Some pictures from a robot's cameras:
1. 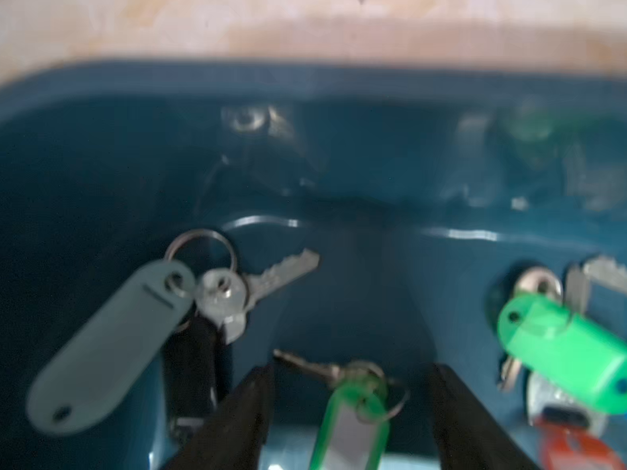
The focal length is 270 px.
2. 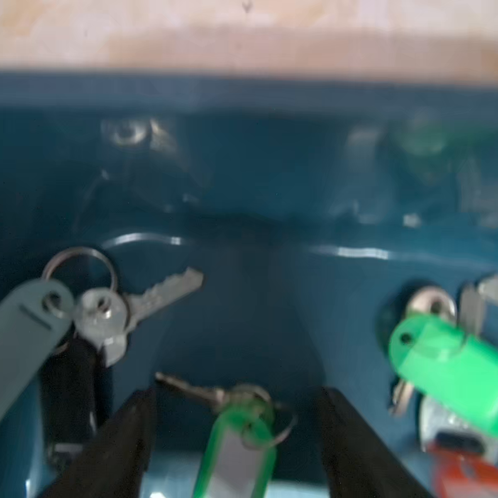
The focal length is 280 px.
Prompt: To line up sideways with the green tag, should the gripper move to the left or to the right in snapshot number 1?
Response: right

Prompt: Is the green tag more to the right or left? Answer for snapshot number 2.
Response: right

